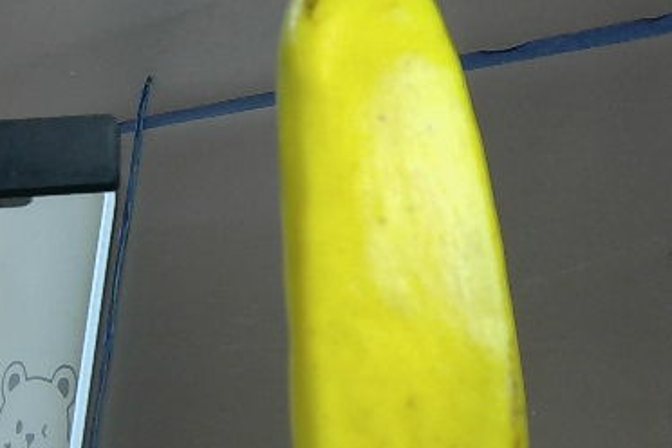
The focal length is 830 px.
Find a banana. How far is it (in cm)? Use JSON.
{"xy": [409, 425], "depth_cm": 11.2}
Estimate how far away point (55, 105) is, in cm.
71.2
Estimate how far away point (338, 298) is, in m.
0.115
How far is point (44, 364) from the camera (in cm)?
64.7
